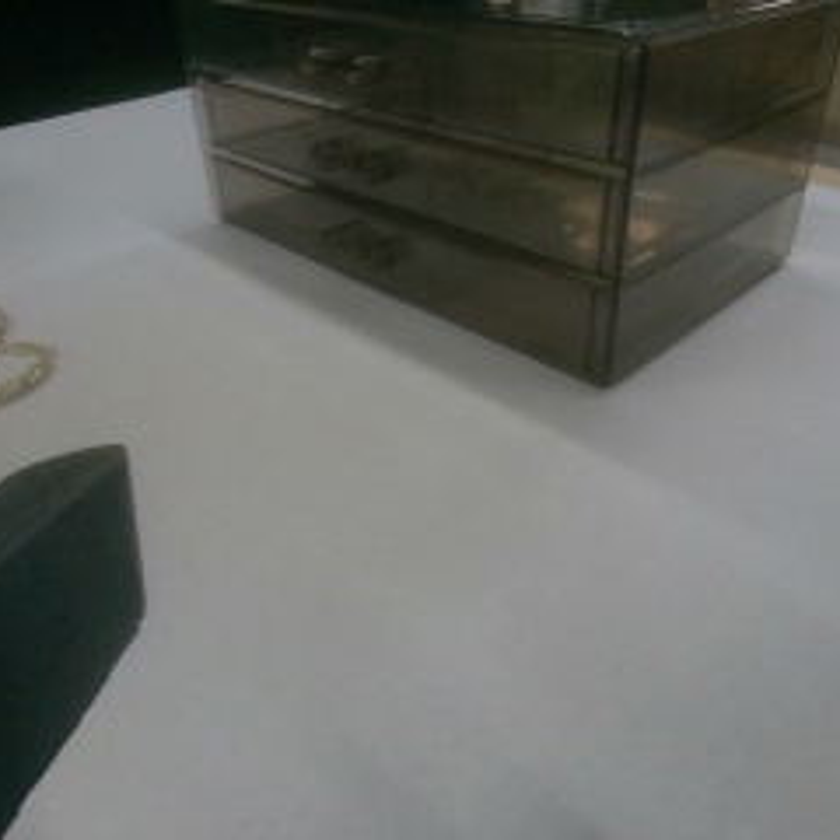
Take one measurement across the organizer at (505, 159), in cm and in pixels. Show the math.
True size ≈ 26.0 cm
Opposite edges: (215, 192), (803, 192)
Size in the image = 803 - 215 = 588 px
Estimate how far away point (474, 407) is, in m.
0.24
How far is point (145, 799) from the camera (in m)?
0.14
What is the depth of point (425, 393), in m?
0.25
